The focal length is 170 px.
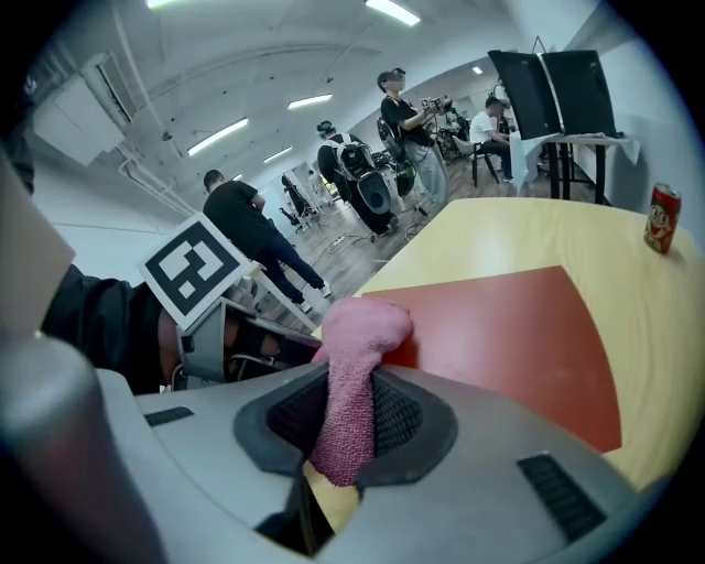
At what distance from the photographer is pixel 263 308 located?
237.9 centimetres

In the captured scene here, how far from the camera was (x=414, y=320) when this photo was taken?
0.554 ft

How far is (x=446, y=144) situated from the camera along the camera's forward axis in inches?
125.25

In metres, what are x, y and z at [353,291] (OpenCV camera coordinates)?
(0.023, 0.121, 1.626)

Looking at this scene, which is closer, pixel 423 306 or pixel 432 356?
pixel 432 356

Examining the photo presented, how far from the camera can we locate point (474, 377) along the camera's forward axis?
100mm

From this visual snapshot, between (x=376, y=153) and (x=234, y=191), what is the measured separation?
2.035 metres

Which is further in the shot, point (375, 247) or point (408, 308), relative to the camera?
point (375, 247)

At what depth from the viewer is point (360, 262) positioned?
1951 mm

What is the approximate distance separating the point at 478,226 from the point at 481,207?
0.294 feet

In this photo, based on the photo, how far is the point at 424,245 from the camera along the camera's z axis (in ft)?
1.070

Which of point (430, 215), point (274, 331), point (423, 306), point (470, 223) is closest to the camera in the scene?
point (274, 331)

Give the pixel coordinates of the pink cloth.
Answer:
(360, 332)

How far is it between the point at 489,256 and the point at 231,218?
61.68 inches

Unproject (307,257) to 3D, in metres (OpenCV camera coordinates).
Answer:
(-0.823, -0.421, 3.129)

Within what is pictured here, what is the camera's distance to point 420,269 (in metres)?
0.281

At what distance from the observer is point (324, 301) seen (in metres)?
1.767

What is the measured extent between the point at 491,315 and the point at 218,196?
167.2cm
